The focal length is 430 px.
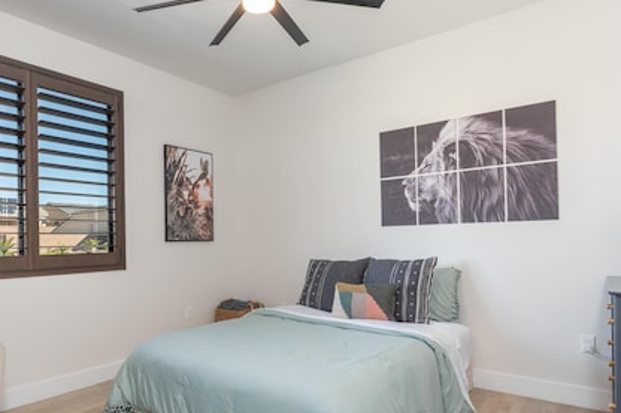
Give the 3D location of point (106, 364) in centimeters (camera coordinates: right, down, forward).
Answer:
(-165, 128, 317)

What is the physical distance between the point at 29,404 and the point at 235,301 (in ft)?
6.75

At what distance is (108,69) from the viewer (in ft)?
11.2

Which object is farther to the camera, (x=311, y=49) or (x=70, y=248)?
(x=311, y=49)

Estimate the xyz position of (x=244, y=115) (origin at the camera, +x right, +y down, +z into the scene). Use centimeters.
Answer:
(-74, -96, 467)

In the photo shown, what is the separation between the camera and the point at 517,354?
124 inches

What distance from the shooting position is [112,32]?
10.3 ft

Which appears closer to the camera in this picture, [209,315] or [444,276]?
[444,276]

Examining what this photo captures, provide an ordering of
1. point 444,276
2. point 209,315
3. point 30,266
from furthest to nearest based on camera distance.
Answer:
point 209,315
point 444,276
point 30,266

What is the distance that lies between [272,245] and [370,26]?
6.89 ft

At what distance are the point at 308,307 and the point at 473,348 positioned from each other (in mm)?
1235

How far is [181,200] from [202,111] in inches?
38.3

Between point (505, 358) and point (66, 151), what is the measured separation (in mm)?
3543

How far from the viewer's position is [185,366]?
80.3 inches

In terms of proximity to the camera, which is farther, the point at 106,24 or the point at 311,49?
the point at 311,49

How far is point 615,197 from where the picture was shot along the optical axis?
2.96 m

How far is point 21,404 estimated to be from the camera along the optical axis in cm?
254

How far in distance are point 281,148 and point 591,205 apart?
2.50m

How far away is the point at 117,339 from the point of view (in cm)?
327

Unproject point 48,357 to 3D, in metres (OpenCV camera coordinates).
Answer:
(-1.90, 1.09, 2.78)

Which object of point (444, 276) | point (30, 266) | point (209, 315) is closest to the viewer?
point (30, 266)

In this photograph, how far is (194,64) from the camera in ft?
12.5

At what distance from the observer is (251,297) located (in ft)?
14.4
